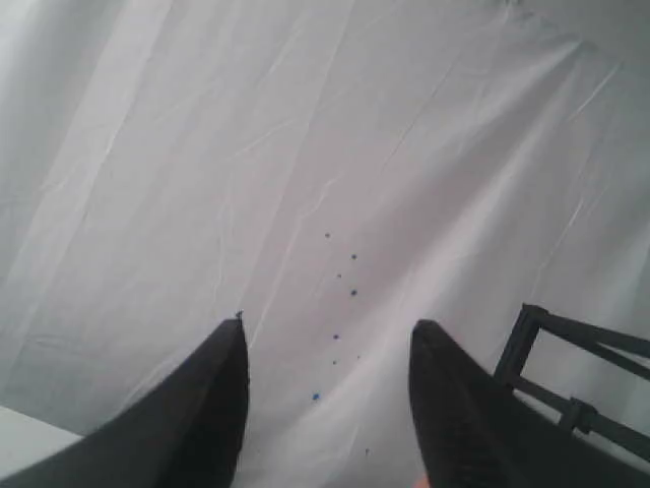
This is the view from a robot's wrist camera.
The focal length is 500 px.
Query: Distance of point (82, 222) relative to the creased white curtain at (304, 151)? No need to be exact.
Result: 34 centimeters.
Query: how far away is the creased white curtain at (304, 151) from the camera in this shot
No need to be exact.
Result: 77 centimeters.
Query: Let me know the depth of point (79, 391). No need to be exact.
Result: 75 centimeters.
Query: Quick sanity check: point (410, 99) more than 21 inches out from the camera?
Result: Yes.
